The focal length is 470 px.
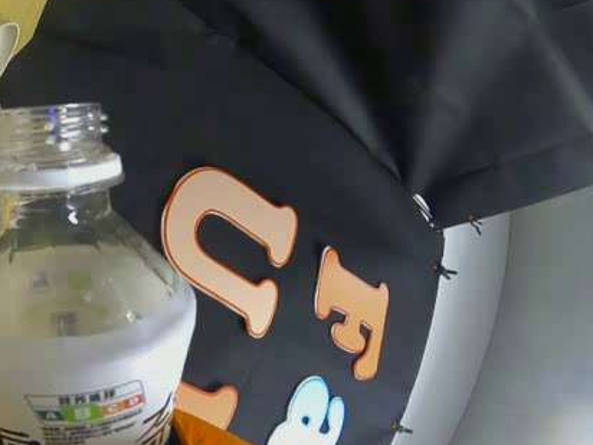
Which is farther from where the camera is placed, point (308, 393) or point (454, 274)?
point (454, 274)

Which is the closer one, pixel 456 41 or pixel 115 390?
pixel 115 390

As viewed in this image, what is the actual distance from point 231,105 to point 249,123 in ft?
0.179

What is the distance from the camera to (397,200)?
130.8cm

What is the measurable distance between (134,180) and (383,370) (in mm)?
804

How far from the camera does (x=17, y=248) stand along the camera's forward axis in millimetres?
79

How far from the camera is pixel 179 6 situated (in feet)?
2.911

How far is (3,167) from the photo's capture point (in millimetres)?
75

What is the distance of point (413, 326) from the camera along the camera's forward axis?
4.180 feet

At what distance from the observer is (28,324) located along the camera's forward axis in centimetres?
7.2

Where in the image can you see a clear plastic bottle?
(65, 356)

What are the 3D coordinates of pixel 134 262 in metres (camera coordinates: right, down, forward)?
(-0.032, 0.009, 0.090)

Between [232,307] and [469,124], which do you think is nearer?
[232,307]

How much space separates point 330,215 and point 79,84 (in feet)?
1.991

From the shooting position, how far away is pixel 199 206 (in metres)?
0.783

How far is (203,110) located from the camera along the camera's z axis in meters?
0.856

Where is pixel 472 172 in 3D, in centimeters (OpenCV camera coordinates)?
(53.3, -15.3, 130.6)
